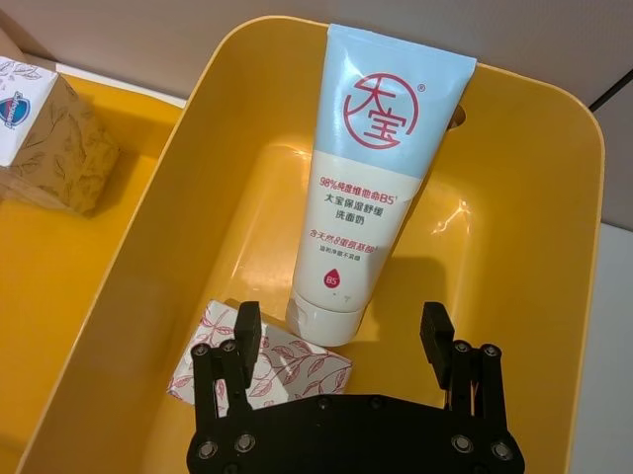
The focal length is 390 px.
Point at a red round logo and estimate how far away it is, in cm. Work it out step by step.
Location: (372, 118)
Edge pixels: (380, 73), (380, 148)
Apparent size = 148 - 73 = 75 px
Actual size ~ 3.5 cm
Depth = focal length * actual size / apparent size = 390 * 3.5 / 75 = 18.2 cm
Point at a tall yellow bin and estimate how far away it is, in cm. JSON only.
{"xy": [497, 242], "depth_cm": 26.9}
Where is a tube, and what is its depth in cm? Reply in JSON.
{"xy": [352, 216], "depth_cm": 20.9}
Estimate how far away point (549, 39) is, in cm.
17.4
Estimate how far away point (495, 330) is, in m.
0.24
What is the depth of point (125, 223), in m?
0.30
